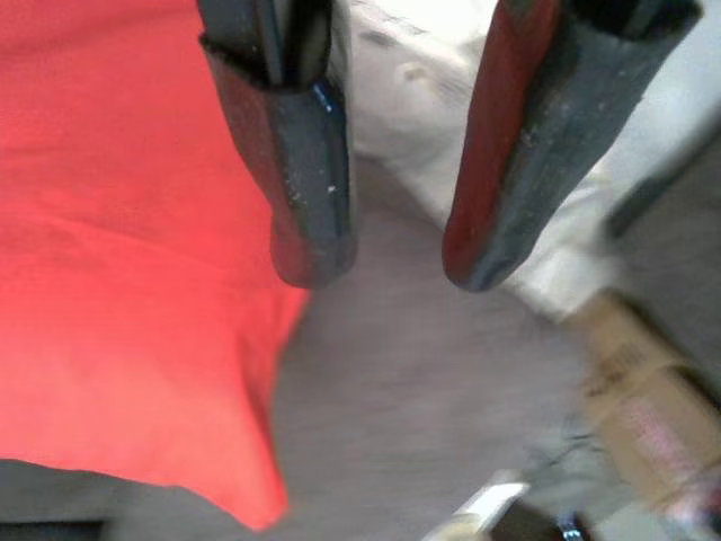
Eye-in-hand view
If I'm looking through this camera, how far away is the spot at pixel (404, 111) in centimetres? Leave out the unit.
57.8

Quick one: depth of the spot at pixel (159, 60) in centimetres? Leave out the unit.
17.3

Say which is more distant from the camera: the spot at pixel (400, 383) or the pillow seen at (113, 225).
spot at pixel (400, 383)

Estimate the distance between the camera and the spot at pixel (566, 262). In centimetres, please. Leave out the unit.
94.8

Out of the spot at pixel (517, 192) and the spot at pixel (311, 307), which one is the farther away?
spot at pixel (311, 307)

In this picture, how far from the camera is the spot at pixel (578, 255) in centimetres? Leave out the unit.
94.3

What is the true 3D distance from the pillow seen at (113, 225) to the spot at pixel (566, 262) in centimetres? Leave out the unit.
93.5

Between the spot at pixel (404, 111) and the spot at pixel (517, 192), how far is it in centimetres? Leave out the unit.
55.2

